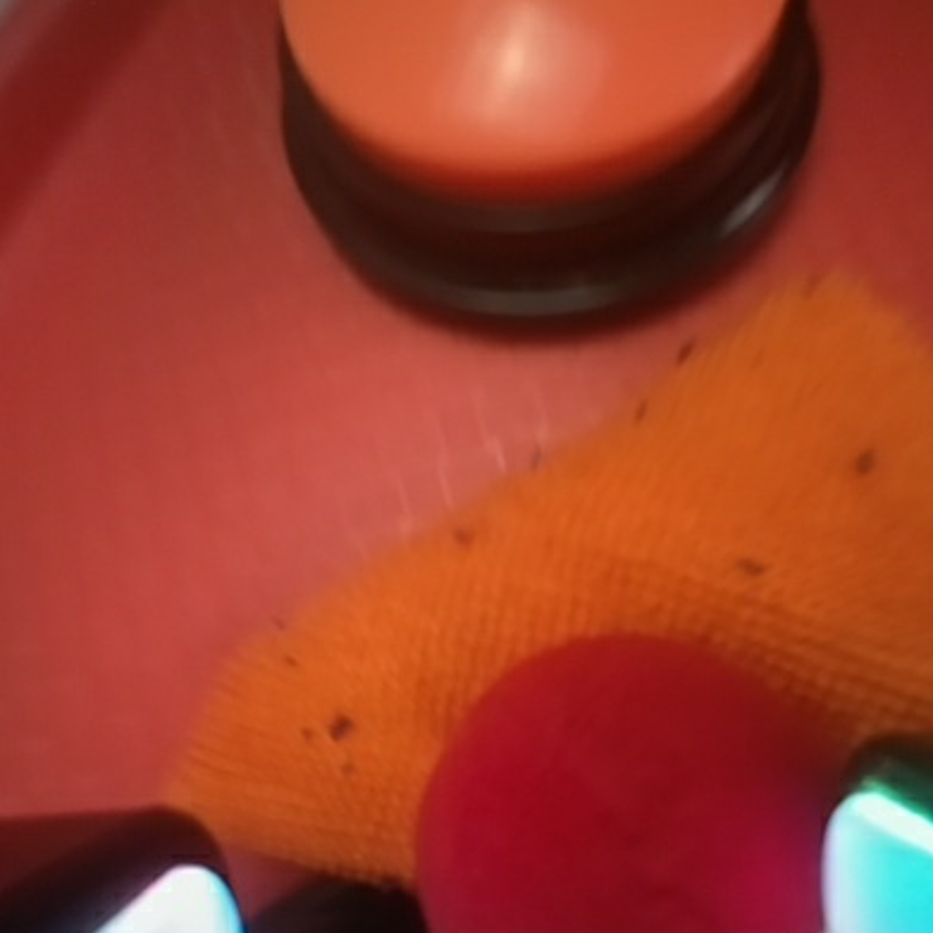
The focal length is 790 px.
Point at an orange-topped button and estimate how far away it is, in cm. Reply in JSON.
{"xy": [485, 96], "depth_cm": 9.8}
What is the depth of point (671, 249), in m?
0.116
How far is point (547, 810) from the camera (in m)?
0.063
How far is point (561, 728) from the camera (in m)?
0.065
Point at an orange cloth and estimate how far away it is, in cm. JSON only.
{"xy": [829, 507], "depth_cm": 9.3}
